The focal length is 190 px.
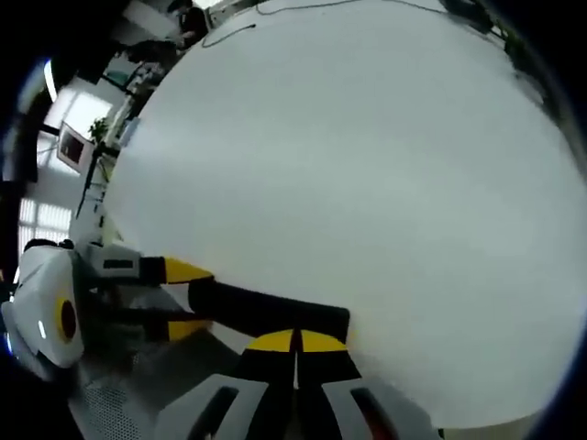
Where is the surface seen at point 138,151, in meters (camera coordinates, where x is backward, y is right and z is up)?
(-0.332, -0.385, 0.211)

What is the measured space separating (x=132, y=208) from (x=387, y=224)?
0.421 metres

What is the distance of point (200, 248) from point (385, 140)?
20.0 centimetres

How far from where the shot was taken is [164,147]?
0.863ft

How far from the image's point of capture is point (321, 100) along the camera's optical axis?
6.13 inches

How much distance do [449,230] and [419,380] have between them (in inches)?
4.56

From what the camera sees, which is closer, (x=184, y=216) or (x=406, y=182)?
(x=406, y=182)

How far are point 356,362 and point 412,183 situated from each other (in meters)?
0.137

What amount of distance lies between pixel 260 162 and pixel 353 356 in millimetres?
180

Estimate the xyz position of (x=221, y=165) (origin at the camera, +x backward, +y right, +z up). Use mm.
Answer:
(-190, -78, 77)

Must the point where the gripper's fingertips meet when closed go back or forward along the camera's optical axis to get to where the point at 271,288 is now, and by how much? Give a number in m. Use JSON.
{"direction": "forward", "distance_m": 0.021}

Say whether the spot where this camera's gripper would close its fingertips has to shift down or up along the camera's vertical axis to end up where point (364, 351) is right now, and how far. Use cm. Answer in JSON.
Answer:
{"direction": "down", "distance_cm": 2.7}

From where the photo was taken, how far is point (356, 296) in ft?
0.407

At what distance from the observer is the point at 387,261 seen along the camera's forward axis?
119 millimetres

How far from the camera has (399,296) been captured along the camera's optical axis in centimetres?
11.3

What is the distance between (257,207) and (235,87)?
0.208 meters

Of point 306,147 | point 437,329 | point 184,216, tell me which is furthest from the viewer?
point 184,216

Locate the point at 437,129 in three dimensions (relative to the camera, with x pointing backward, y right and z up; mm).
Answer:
(-111, 122, 90)

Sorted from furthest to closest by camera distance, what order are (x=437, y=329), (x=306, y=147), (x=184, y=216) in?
(x=184, y=216)
(x=306, y=147)
(x=437, y=329)

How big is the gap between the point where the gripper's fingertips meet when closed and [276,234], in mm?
67

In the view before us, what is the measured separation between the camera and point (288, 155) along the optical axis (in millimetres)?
159

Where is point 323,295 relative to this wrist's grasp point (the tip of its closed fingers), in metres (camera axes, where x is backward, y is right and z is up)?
(-0.005, 0.010, 0.013)

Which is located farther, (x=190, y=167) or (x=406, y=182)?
(x=190, y=167)

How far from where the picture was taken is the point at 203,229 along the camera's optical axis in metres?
0.186

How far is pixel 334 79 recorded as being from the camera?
0.506ft

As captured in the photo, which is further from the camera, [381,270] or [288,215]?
[288,215]

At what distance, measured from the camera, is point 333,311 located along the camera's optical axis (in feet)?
0.388
